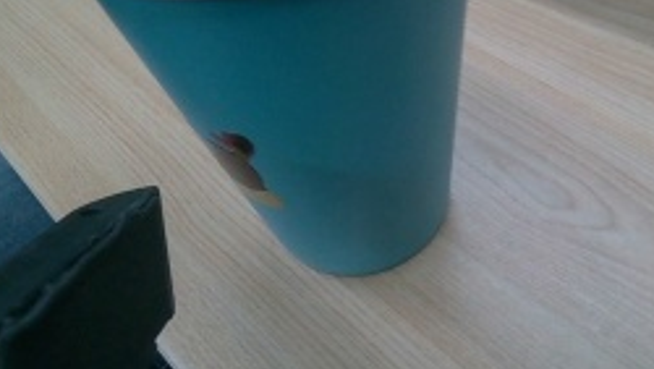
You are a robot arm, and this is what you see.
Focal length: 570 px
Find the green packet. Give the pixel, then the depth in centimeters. Green packet not found.
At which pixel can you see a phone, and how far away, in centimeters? Phone not visible.
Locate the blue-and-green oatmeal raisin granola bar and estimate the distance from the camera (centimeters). Can't see any blue-and-green oatmeal raisin granola bar.
What's the camera's distance to the cup seen at (299, 69) in centimeters? 9.9
which of pixel (446, 140) and pixel (320, 61) does the camera see from farther away pixel (446, 140)
